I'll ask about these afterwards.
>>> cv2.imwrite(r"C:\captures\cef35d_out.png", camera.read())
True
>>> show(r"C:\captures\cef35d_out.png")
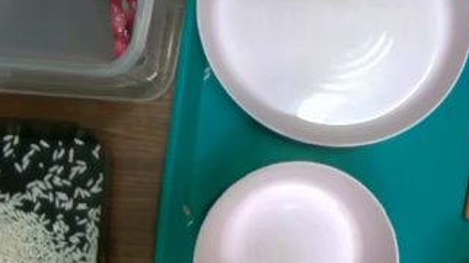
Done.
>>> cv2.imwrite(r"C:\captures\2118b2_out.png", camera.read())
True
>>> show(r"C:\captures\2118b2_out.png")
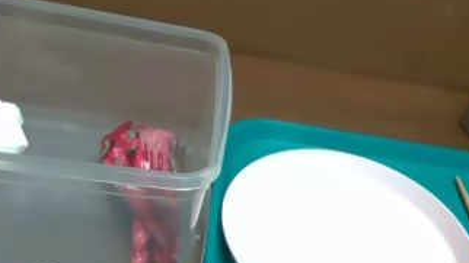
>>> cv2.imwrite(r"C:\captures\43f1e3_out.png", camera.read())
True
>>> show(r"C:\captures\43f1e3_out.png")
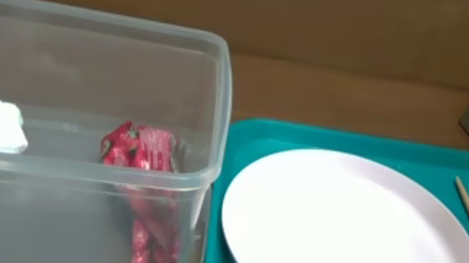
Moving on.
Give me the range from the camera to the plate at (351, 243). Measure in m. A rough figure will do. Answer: 0.34 metres
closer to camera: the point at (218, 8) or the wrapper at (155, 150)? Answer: the wrapper at (155, 150)
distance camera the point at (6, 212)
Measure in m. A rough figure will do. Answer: 0.24 metres
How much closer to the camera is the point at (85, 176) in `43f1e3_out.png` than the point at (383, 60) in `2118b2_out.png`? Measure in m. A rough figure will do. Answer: 0.41 metres
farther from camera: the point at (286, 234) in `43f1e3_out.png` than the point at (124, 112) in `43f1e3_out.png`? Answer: no
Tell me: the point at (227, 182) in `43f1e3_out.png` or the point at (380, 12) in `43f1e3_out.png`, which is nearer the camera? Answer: the point at (227, 182) in `43f1e3_out.png`
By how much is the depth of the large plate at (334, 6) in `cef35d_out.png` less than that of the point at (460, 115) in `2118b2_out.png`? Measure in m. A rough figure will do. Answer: 0.25 metres
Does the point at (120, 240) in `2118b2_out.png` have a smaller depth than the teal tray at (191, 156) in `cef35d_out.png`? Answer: yes
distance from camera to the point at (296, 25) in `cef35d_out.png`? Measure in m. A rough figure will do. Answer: 0.32 metres
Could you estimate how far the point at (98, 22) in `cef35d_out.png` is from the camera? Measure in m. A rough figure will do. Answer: 0.33 metres
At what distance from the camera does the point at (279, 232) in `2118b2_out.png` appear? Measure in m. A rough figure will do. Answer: 0.33 metres
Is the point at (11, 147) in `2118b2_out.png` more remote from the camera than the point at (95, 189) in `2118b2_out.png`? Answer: yes
